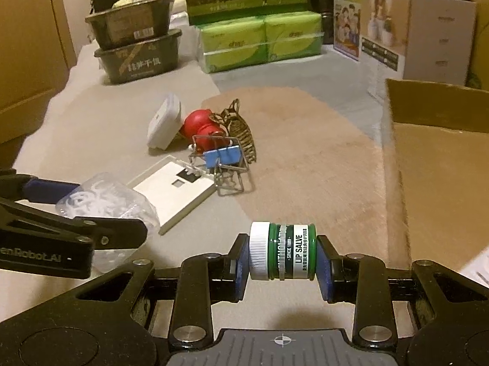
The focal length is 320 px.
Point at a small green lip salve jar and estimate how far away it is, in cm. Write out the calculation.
Pixel: (281, 250)
Opposite edges: (282, 224), (282, 279)
Apparent size = 279 - 224 = 55 px
Physical size ≈ 2.3 cm
Distance = focal length × physical size / apparent size = 320 × 2.3 / 55 = 13.4 cm
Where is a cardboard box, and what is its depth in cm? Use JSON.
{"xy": [418, 31], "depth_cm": 35.9}
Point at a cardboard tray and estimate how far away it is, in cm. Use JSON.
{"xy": [474, 168], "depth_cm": 32.4}
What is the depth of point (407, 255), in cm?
16.8
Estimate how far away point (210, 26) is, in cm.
56.5
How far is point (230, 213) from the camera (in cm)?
29.4
